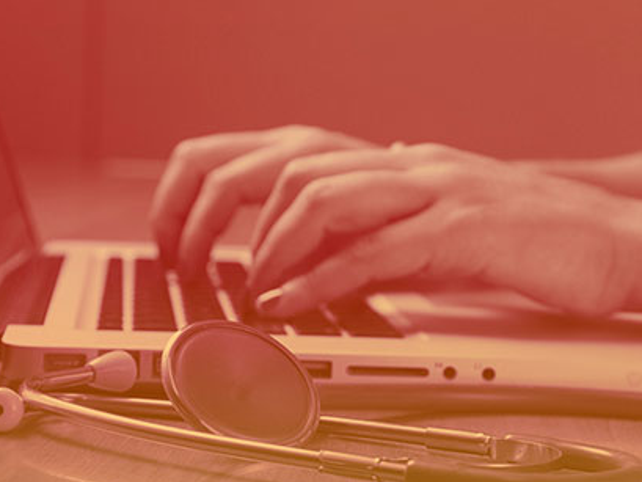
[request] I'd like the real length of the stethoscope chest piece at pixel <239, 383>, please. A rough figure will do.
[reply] About 5 cm.
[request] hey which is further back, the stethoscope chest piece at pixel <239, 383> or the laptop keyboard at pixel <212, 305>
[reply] Looks like the laptop keyboard.
